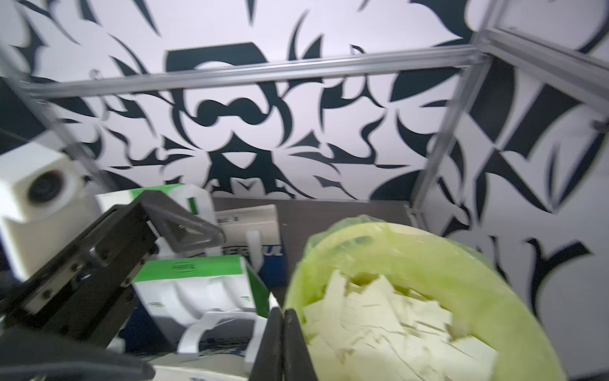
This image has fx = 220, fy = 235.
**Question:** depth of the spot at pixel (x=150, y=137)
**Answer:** 70 centimeters

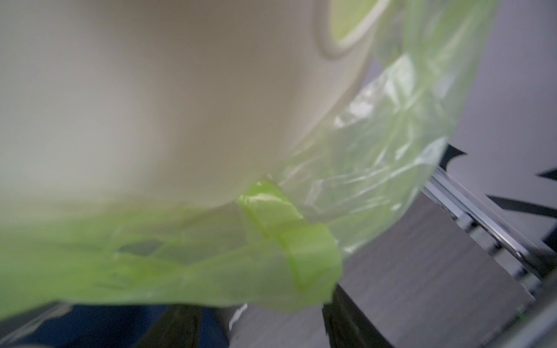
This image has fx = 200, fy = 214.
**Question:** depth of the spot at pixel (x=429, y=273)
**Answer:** 22 centimeters

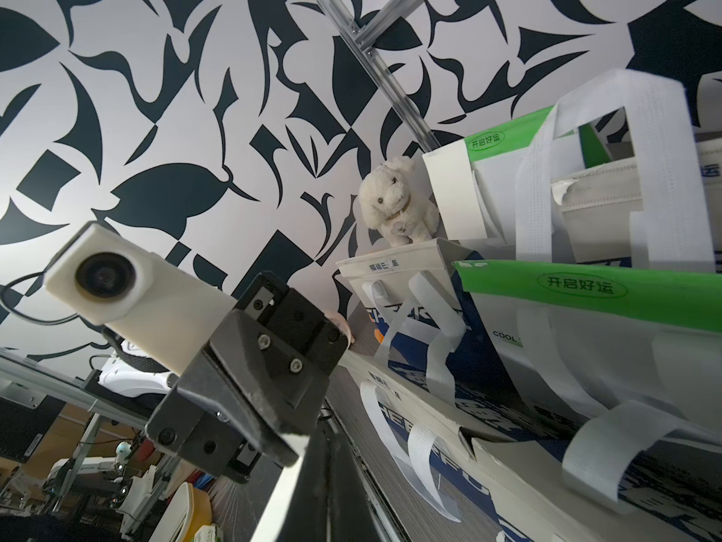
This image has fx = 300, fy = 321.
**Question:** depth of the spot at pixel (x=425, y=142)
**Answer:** 92 centimeters

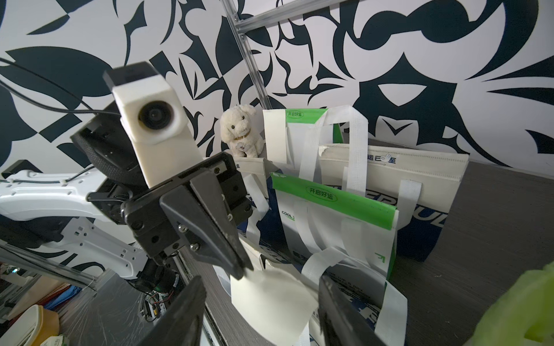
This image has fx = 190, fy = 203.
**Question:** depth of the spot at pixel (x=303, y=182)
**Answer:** 31 centimeters

